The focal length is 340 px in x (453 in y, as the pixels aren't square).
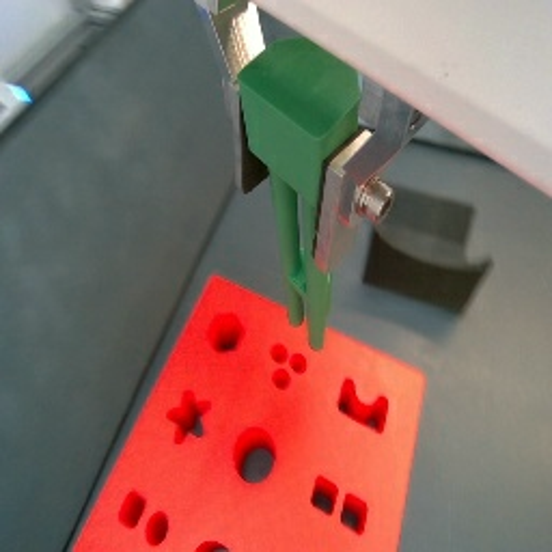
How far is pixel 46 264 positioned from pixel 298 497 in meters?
0.285

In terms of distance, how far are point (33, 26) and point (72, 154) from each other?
2.130 feet

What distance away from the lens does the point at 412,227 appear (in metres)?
0.443

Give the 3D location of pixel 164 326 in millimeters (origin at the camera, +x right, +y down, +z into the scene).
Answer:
(-124, 43, 400)

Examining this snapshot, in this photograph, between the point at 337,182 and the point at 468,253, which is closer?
the point at 337,182

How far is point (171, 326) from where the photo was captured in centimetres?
40.7

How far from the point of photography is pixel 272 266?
0.440 metres

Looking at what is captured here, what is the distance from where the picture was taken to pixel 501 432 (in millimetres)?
333

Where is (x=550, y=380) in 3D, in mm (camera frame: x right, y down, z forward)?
(297, 81, 353)

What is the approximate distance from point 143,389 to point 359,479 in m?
0.237

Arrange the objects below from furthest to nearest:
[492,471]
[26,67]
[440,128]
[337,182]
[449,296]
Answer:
[26,67], [440,128], [449,296], [492,471], [337,182]

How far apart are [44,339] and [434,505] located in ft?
1.252

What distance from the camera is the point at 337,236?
13.2 cm

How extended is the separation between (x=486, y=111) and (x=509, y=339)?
0.395 meters

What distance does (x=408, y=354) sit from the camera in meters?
0.376

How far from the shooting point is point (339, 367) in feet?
1.048

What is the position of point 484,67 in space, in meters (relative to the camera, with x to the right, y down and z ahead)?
(0.041, -0.030, 0.063)

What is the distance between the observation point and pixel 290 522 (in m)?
0.264

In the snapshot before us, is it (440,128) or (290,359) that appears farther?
(440,128)

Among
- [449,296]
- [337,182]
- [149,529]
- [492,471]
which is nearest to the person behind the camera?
[337,182]

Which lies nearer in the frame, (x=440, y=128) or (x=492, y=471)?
(x=492, y=471)

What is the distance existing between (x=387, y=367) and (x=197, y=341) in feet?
0.609

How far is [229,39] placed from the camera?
12.1cm
